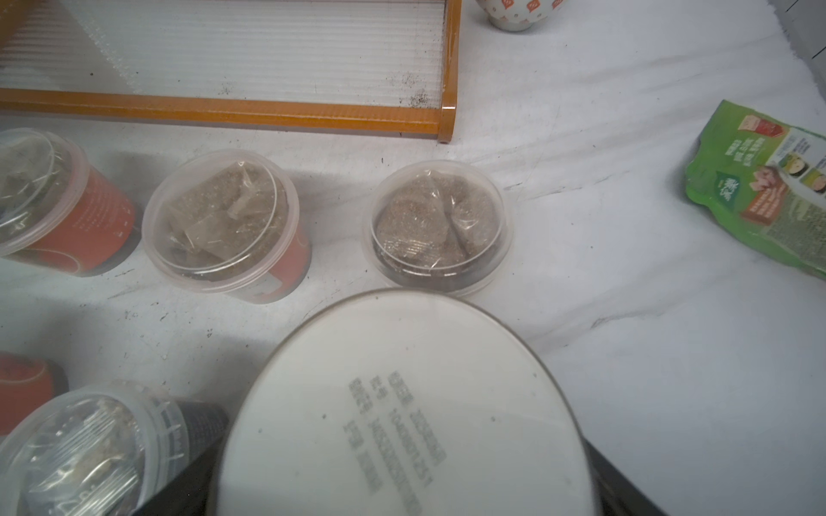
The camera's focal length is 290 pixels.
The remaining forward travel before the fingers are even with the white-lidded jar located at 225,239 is 7.7 centimeters.
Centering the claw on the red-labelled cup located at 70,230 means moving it 20.3 centimeters left and 2.4 centimeters up.
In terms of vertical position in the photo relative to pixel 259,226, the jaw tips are further down.
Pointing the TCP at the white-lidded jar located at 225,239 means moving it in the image up.
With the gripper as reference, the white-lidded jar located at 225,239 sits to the left.
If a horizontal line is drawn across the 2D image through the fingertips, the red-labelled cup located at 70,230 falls above it.
